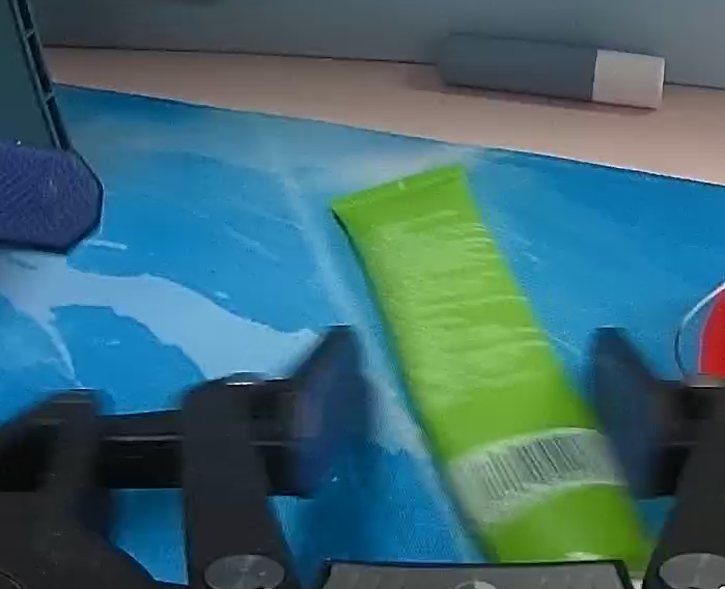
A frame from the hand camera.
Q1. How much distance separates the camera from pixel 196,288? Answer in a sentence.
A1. Pixel 196,288 appears at a camera distance of 7.8 in.

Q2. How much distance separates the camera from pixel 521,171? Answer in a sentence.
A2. Pixel 521,171 appears at a camera distance of 8.7 in.

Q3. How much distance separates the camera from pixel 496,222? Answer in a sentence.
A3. Pixel 496,222 appears at a camera distance of 8.1 in.

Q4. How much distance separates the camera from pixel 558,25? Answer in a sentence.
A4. Pixel 558,25 appears at a camera distance of 9.6 in.

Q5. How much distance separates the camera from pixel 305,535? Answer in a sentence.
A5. Pixel 305,535 appears at a camera distance of 5.8 in.

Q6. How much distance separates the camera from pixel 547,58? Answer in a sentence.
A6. Pixel 547,58 appears at a camera distance of 9.5 in.

